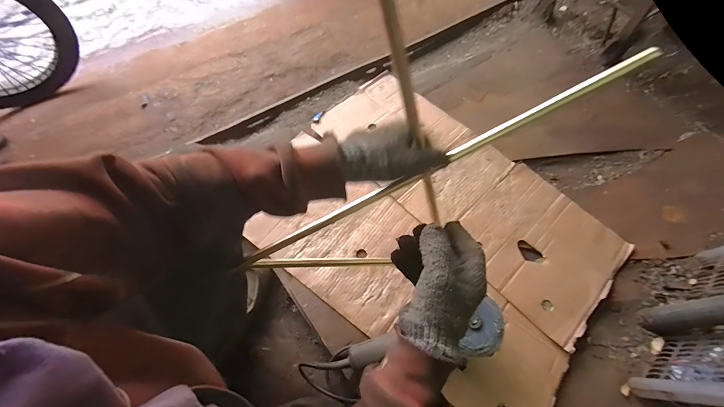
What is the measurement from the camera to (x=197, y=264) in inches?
19.87

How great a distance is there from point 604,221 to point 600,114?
0.359 m

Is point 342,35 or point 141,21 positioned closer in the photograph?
point 342,35

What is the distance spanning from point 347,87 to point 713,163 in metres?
1.022

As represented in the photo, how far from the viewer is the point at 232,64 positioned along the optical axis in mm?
1070

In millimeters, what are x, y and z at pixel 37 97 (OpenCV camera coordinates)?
(-1054, -345, 1019)

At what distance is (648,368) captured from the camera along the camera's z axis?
620 mm

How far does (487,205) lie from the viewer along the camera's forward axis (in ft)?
2.586

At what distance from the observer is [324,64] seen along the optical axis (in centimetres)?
107.9

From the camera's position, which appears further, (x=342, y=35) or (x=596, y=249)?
(x=342, y=35)

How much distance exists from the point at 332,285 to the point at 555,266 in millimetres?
507

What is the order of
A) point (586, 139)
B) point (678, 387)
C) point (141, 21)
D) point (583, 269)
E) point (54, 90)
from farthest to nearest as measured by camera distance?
point (141, 21), point (54, 90), point (586, 139), point (583, 269), point (678, 387)

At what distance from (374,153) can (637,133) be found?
0.932 meters

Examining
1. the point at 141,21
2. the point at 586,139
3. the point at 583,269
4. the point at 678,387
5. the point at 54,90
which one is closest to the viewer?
the point at 678,387

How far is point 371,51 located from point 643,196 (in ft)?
2.964

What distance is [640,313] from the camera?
67.2 centimetres

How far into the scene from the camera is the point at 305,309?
0.682 m

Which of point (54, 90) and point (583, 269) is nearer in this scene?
point (583, 269)

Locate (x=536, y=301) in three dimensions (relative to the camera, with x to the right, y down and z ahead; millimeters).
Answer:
(382, 214, 685)

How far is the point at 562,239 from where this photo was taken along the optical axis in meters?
0.745

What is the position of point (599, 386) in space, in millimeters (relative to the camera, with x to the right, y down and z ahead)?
(481, 371, 634)

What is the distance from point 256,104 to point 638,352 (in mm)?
1161

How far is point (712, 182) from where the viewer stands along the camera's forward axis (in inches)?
31.51
